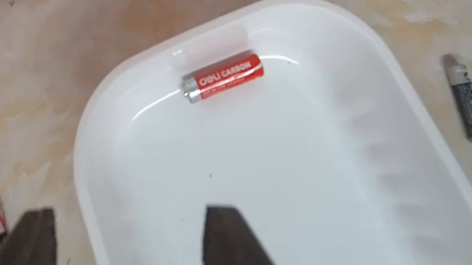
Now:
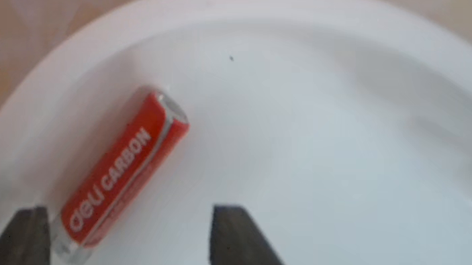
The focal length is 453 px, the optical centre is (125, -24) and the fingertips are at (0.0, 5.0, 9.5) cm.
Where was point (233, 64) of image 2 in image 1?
[288, 65]
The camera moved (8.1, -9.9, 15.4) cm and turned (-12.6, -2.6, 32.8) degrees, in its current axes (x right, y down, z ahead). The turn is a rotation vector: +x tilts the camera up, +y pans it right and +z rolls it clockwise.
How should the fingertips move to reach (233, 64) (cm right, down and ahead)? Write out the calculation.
In image 1: (288, 65)
Lens distortion: small
With the camera's turn undone = (288, 65) rotated by (12.6, 2.6, -32.8) degrees = (306, -140)
Disparity in y = -140 − 64 = -204 px
Pixels from centre = -140 − (-24) = -116 px
Depth = (focal length × move down − pixels from centre × move ahead) / disparity = (453 × (-9.9) − (-116) × 15.4) / (-204) = (-4484.7 − (-1786.4)) / (-204) = -2698.3 / (-204) = 13.2 cm
Right of the camera ≈ 3.1 cm
Down from the camera ≈ 2.4 cm
From the fingertips = (right, down, depth) − fingertips = (3.1, 2.4, 13.2) − (0.0, 5.0, 9.5) = (3.1, -2.6, 3.7) cm
Would the fingertips close on that exact spot? no
